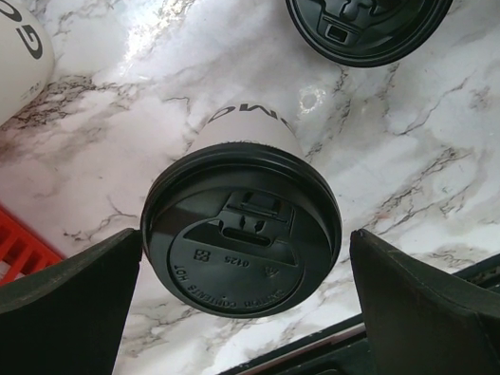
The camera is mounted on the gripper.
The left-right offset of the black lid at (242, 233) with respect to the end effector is 0.1 centimeters left.
